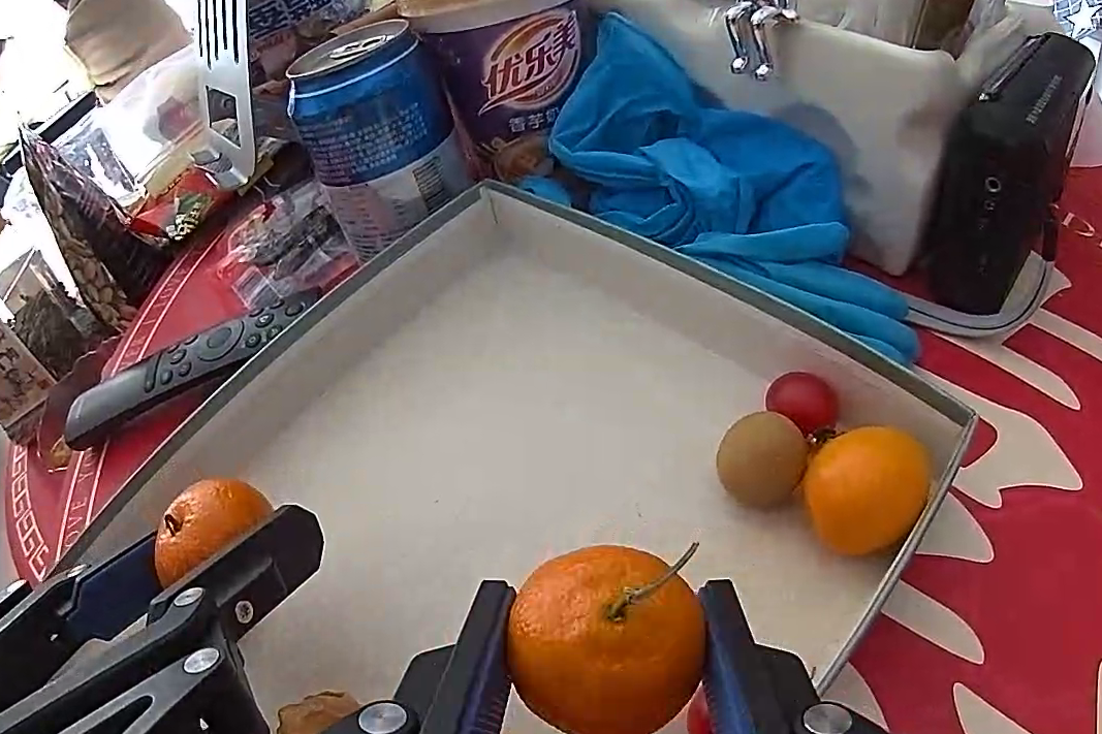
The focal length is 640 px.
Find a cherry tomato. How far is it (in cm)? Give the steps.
Pixel: (804, 397)
Opposite edges: (774, 380), (835, 421)
Size in the image = sqrt((835 - 774)^2 + (421 - 380)^2) = 73 px
True size: about 2.3 cm
Distance = focal length * true size / size in the image = 640 * 2.3 / 73 = 20.2 cm
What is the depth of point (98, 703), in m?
0.080
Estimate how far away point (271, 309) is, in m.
0.270
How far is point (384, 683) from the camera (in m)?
0.168
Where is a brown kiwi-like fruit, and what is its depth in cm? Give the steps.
Pixel: (763, 449)
Opposite edges: (739, 502), (782, 416)
Size in the image = sqrt((782 - 739)^2 + (502 - 416)^2) = 96 px
True size: about 2.7 cm
Distance = focal length * true size / size in the image = 640 * 2.7 / 96 = 18.0 cm
